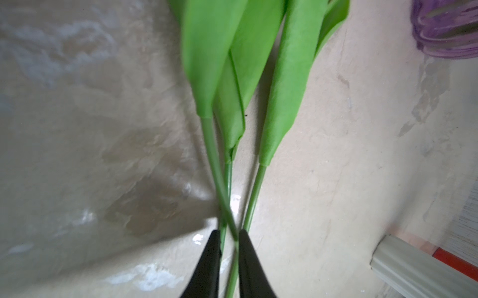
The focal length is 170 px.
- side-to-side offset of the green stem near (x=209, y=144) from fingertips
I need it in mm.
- left 10 millimetres
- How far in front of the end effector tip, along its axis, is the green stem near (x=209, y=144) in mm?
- 9 millimetres
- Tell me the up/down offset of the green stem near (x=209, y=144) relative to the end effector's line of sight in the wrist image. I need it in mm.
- up 52 millimetres
